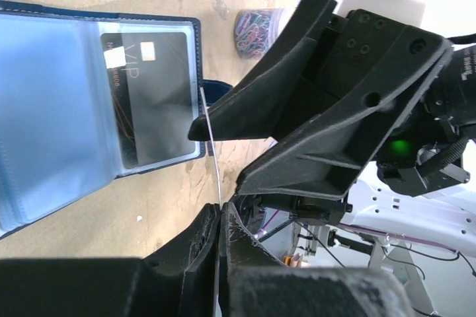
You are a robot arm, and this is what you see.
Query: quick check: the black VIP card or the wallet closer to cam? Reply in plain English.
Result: The wallet, I think.
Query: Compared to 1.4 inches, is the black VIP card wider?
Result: Yep
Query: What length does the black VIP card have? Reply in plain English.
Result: around 3.4 inches
